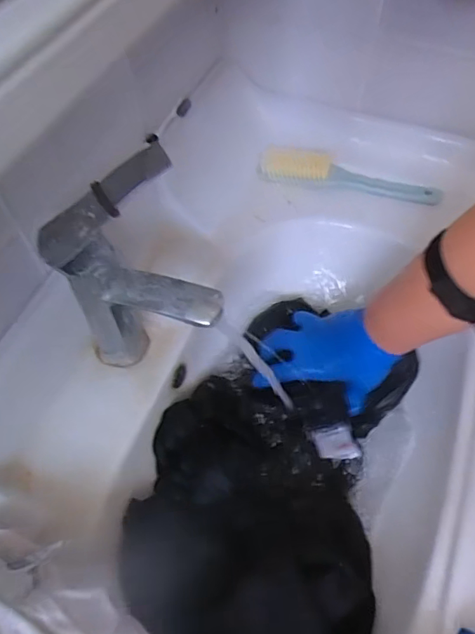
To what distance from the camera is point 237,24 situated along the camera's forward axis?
0.697 metres

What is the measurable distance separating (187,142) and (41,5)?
45.4 centimetres

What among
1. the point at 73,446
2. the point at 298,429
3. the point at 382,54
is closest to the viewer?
the point at 73,446

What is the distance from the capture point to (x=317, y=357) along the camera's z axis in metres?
0.574

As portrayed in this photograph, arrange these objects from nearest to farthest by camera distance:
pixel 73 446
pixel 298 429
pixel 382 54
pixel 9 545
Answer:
pixel 9 545, pixel 73 446, pixel 298 429, pixel 382 54

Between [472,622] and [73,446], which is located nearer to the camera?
[472,622]

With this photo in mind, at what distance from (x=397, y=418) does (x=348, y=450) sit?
0.241 feet

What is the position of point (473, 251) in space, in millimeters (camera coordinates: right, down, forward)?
(181, -50, 382)

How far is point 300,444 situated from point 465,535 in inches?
7.24

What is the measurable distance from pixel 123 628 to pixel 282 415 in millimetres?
277

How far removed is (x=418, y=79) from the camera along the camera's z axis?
63.7cm

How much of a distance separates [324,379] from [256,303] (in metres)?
0.148

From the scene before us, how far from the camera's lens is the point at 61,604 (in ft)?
1.106

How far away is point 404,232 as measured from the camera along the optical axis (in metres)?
0.643

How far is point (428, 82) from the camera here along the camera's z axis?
0.633 metres

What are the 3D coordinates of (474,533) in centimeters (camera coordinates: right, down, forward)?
(21.0, 19.2, 44.0)

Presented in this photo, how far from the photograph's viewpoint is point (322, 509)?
52.9 centimetres

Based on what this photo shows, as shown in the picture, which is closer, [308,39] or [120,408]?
[120,408]

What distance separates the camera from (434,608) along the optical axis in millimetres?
415

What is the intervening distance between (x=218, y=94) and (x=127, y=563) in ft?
1.906

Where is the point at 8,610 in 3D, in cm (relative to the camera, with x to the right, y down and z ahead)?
(-14.7, 18.8, 31.8)

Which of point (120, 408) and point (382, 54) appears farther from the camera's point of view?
point (382, 54)

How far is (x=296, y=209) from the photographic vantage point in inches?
26.27
